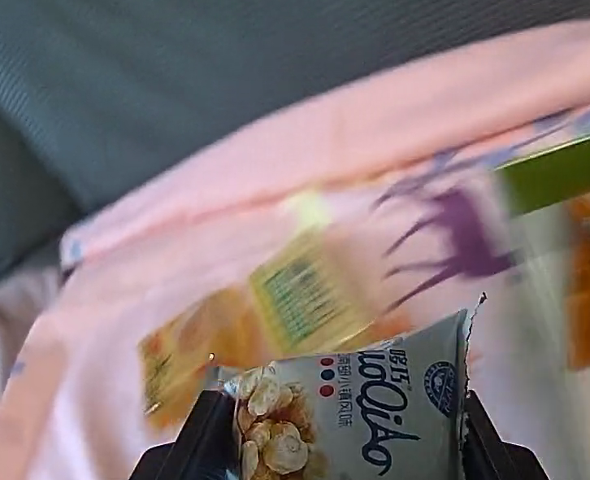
Compare the depth of the spot at (206, 93) and the pale blue snack packet at pixel (366, 432); which is closer to the camera?
the pale blue snack packet at pixel (366, 432)
Tell me how far into the scene the spot at (540, 458) sits, measured from the camera.
roughly 17.8 centimeters
depth of the spot at (217, 419)
roughly 10.2 centimeters
Does the spot at (10, 63) sit beyond the 100 centimeters mark from the camera?
no
whats closer to the camera the spot at (457, 397) or the spot at (60, 264)
the spot at (457, 397)
the depth at the spot at (258, 121)?
roughly 39.3 centimeters
